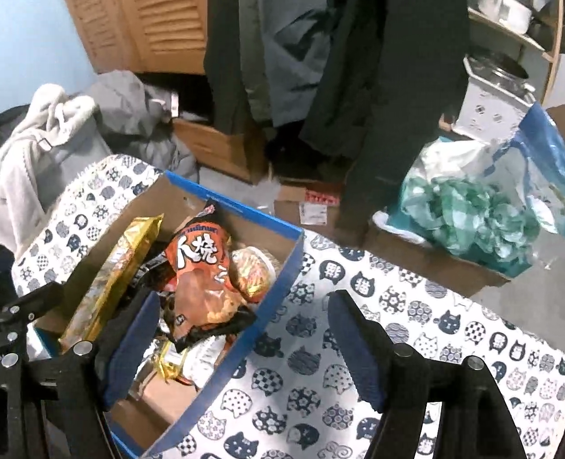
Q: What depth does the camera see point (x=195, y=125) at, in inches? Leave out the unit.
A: 34.5
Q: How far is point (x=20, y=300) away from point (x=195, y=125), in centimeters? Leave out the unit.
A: 88.0
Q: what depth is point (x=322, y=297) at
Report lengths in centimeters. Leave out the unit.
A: 36.9
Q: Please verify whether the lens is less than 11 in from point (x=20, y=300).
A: Yes.
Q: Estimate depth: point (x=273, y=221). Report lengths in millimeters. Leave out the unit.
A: 321
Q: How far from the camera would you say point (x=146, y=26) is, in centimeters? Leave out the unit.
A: 57.6
